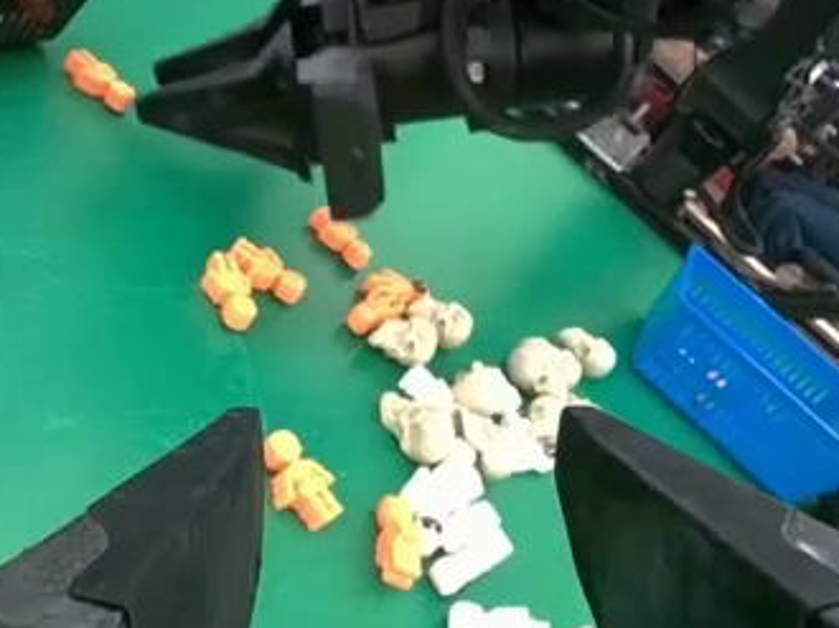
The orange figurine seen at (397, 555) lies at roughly twenty-six centimetres from the camera.
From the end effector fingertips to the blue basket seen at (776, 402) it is forty-two centimetres.
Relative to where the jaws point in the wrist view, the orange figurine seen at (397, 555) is eleven centimetres down.
